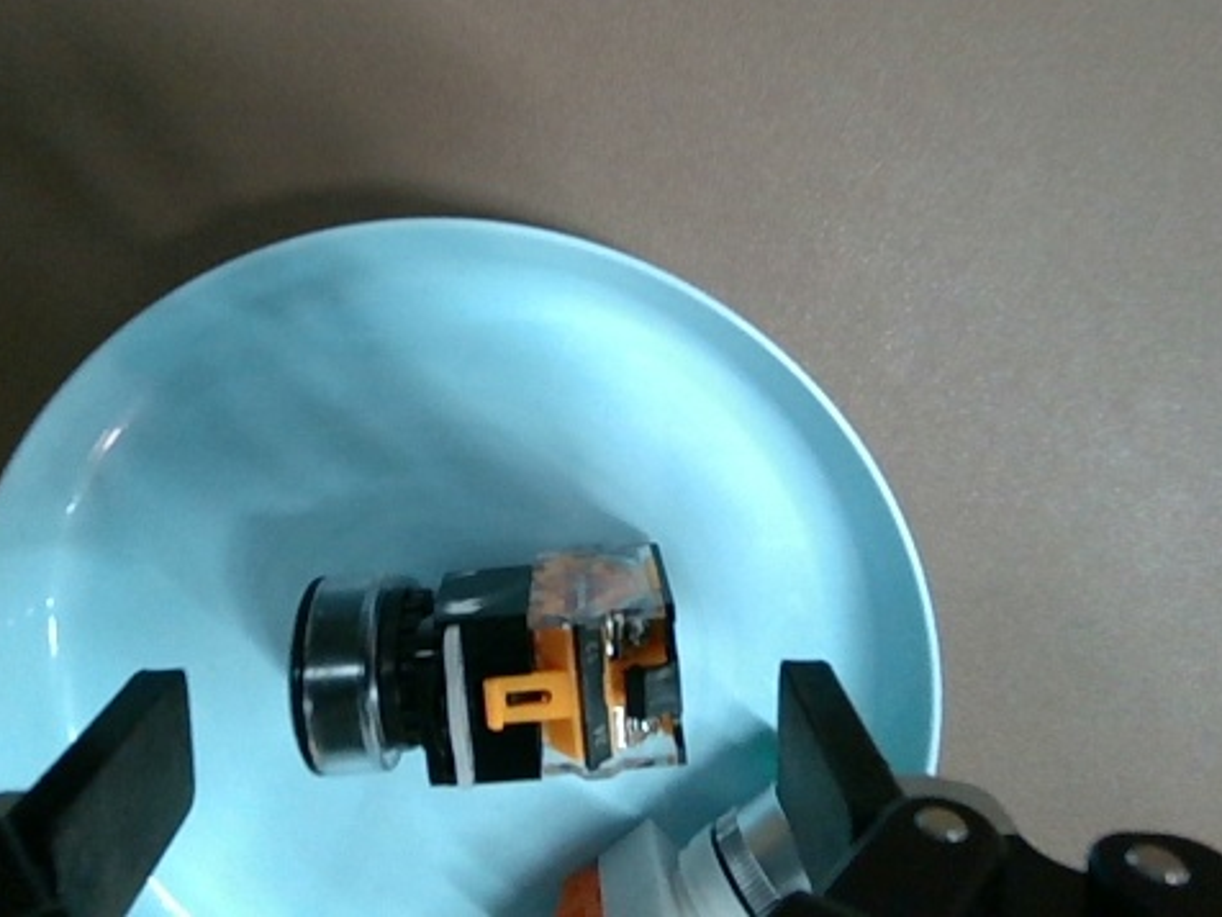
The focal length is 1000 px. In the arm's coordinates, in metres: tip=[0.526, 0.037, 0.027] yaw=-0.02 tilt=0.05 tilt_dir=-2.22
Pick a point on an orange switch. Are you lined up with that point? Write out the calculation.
Orange switch: at (494, 674)
Going straight down, the gripper lands at: (491, 678)
Gap right in the picture ≈ 0.001 m
Gap up in the picture ≈ 0.000 m
Picture right, in the arm's axes = (cos(yaw), sin(yaw)) = (cos(-0.02), sin(-0.02)) = (1.000, -0.020)
Picture up, in the arm's axes = (-sin(yaw), cos(yaw)) = (0.020, 1.000)
Move = gap right * picture right + gap up * picture up = 0.001 * (1.000, -0.020) + 0.000 * (0.020, 1.000) = (0.001, 0.000) m
Goal = tip + move = (0.526, 0.037) + (0.001, 0.000) = (0.527, 0.037) m
Distance to move = sqrt(0.001^2 + 0.000^2) = 0.001 m
Lined up (within 0.02 m)? 0.001 < 0.02, so yes
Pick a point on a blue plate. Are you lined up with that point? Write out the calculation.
Blue plate: at (468, 378)
Going straight down, the gripper lands at: (491, 678)
Gap right in the picture ≈ -0.006 m
Gap up in the picture ≈ 0.046 m
Picture right, in the arm's axes = (cos(yaw), sin(yaw)) = (cos(-0.02), sin(-0.02)) = (1.000, -0.020)
Picture up, in the arm's axes = (-sin(yaw), cos(yaw)) = (0.020, 1.000)
Move = gap right * picture right + gap up * picture up = -0.006 * (1.000, -0.020) + 0.046 * (0.020, 1.000) = (-0.005, 0.046) m
Goal = tip + move = (0.526, 0.037) + (-0.005, 0.046) = (0.521, 0.083) m
Distance to move = sqrt((-0.005)^2 + 0.046^2) = 0.046 m
Lined up (within 0.02 m)? 0.046 >= 0.02, so no
